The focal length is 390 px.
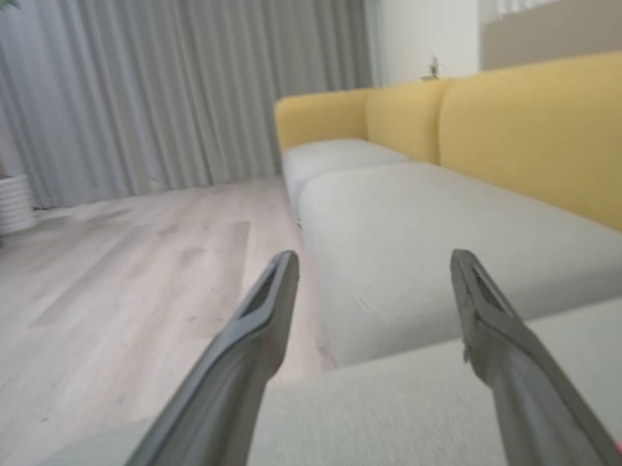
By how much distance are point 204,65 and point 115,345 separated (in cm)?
270.2

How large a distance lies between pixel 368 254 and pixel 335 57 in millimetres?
3118

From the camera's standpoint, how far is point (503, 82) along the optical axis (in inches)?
43.08

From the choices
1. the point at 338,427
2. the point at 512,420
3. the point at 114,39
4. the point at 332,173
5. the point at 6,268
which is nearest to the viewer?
the point at 512,420

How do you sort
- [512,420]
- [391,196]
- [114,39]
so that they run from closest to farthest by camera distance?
[512,420], [391,196], [114,39]

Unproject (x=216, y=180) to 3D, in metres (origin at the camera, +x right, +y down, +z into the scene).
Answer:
(-0.820, -0.470, 3.596)

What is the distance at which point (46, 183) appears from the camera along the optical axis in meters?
3.446

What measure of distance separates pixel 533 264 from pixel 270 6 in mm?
3335

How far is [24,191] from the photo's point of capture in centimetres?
279.6

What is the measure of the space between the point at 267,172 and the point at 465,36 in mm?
2224

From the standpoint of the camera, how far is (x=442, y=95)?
152.5 centimetres

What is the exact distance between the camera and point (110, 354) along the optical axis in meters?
1.209

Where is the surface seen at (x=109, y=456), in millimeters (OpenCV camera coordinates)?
(-176, 198, 361)

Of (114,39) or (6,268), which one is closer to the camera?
(6,268)

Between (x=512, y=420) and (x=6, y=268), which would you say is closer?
(x=512, y=420)

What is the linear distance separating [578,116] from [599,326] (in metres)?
0.619

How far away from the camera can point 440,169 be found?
1314 mm

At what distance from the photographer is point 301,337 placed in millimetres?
1110

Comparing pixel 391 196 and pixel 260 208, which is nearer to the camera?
pixel 391 196

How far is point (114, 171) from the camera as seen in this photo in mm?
3486

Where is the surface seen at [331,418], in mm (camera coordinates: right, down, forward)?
(18, 163, 338)

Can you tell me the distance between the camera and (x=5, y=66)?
3163mm

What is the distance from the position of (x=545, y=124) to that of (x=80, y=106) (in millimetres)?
3478
